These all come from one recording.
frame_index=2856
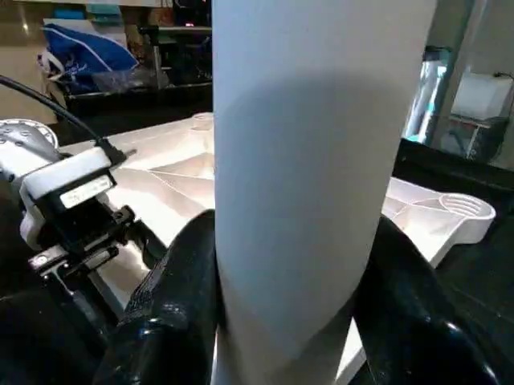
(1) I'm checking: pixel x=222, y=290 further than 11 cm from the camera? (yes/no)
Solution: No
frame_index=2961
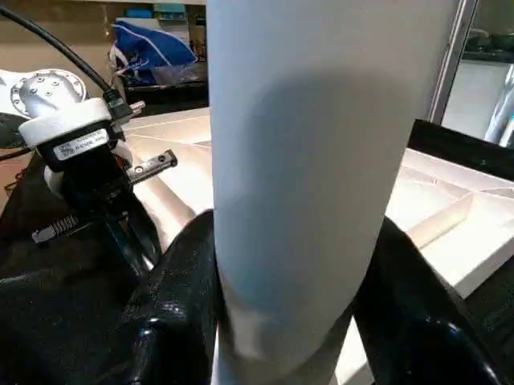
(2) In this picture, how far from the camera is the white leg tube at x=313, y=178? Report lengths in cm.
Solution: 5.3
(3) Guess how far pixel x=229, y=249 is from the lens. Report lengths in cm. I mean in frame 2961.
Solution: 6.7
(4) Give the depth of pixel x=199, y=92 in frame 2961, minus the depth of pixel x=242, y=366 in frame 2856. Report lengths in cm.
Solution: 99.1
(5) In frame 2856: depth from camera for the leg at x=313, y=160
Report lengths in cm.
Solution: 5.2
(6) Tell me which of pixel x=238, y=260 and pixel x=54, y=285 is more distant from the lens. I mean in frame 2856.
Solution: pixel x=54, y=285
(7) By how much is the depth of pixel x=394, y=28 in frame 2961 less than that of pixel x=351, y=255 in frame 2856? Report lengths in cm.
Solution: 2.0
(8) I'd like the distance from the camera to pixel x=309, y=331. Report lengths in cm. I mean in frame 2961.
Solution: 7.0
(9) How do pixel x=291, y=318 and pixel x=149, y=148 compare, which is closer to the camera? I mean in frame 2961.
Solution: pixel x=291, y=318
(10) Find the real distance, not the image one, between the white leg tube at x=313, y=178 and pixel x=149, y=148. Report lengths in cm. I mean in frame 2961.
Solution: 42.4
